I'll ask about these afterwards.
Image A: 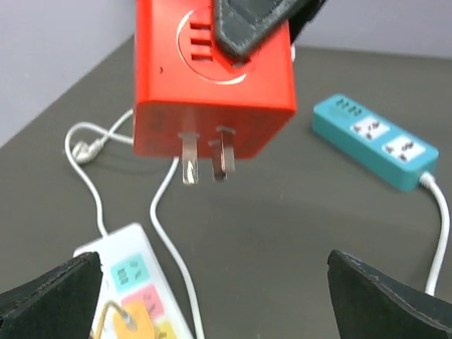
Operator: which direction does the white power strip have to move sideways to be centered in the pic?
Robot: Right.
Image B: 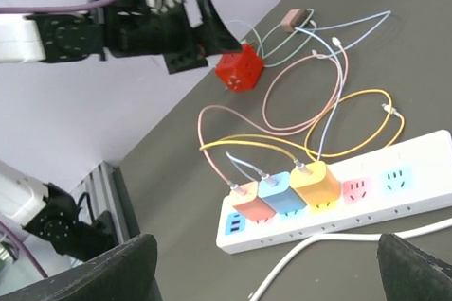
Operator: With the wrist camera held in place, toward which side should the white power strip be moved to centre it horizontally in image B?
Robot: Left.
